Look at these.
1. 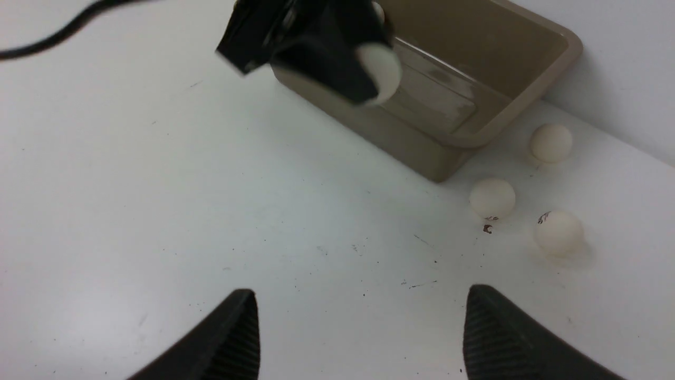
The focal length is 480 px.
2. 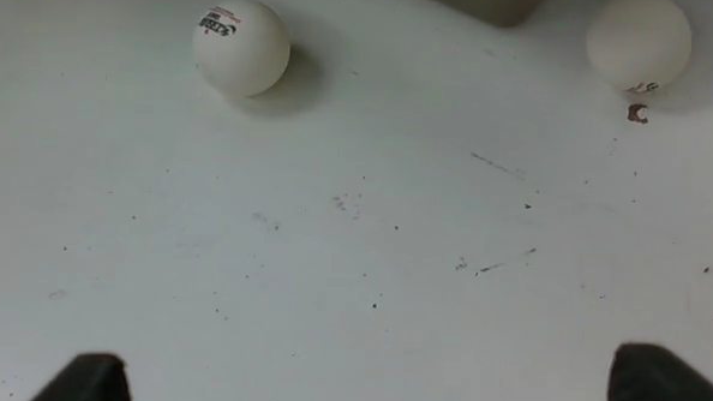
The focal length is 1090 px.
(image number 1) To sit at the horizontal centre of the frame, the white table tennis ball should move left.
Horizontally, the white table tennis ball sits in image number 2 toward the left.
